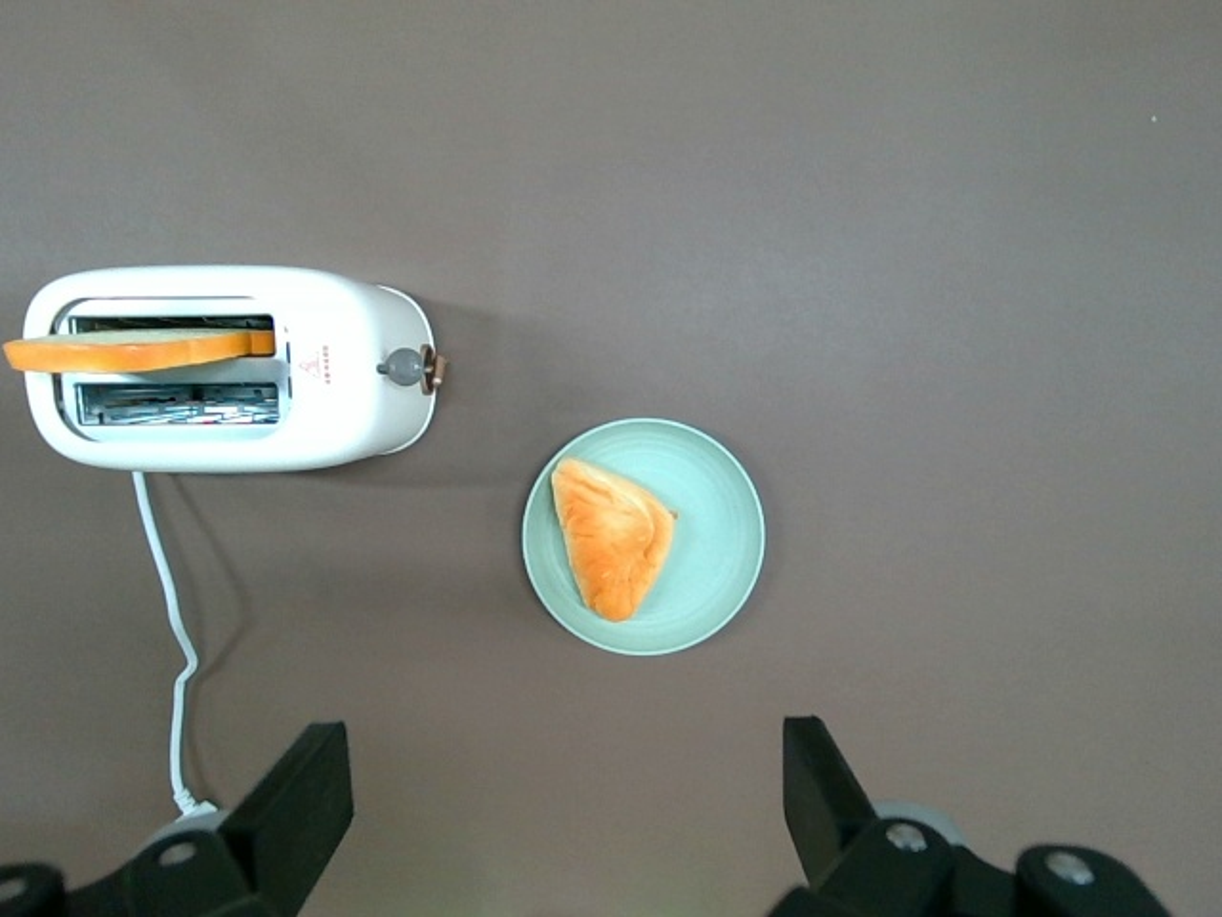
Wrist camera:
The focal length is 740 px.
[request] Depth comparison between the bread slice near [617, 526] and the toaster near [346, 390]: which is farther?
[reply] bread slice
[request] Would a 2 in slot accommodate the bread slice near [617, 526] widthwise?
[reply] no
